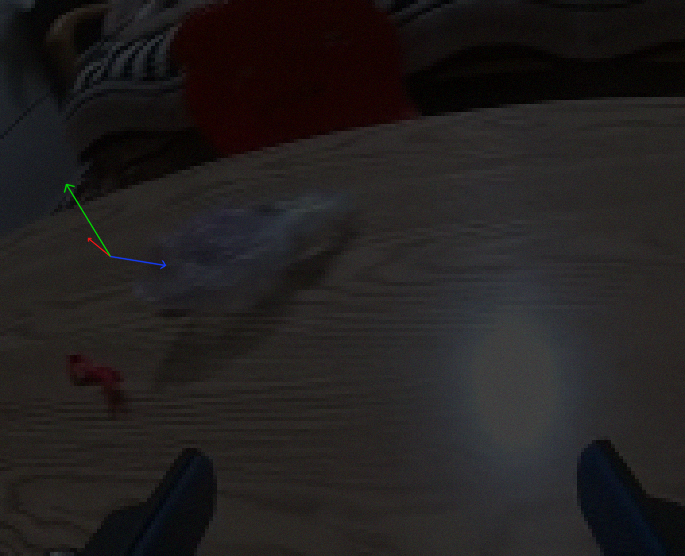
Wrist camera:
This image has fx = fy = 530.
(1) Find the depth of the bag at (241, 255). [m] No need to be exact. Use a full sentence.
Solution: From the viewpoint of this photo, the bag at (241, 255) is 0.32 meters away.
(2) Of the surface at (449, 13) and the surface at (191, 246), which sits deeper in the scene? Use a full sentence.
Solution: Given the surface at (449, 13) and the surface at (191, 246), the farther one from the lens is the surface at (449, 13).
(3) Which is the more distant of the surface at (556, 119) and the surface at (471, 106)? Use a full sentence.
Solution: Between the surface at (556, 119) and the surface at (471, 106), the more distant from the lens is the surface at (471, 106).
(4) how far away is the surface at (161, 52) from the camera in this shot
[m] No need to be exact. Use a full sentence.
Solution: The distance between the lens and the surface at (161, 52) is 1.05 meters.
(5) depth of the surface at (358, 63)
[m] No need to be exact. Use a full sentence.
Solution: The depth at the surface at (358, 63) is 0.77 meters.
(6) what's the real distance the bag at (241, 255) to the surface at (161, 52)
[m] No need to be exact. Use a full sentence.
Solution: The distance from the bag at (241, 255) to the surface at (161, 52) is 0.94 meters.
